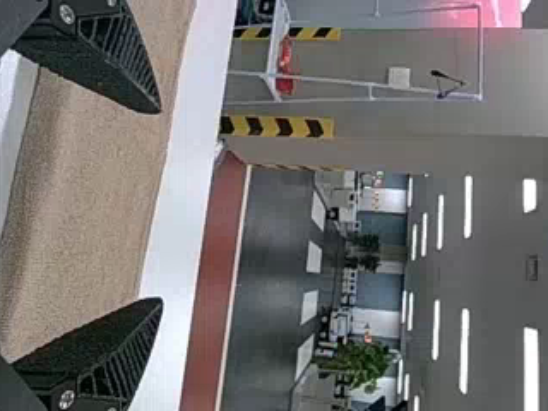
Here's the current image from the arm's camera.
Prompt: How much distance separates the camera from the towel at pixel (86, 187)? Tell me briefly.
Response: About 1.1 ft from the camera.

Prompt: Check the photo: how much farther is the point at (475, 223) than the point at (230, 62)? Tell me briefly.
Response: Close to 10.0 ft.

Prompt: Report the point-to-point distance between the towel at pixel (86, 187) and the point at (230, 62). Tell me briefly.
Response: Approximately 7.4 ft.

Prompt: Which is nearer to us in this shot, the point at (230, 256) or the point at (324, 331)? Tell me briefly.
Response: The point at (230, 256) is the nearer one.

